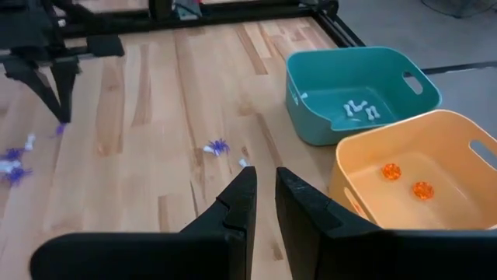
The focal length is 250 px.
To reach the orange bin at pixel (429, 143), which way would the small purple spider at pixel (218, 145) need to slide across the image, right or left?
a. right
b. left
a
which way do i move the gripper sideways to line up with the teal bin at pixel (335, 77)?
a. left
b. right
b
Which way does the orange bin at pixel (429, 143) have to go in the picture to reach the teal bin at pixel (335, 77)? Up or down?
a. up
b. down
a
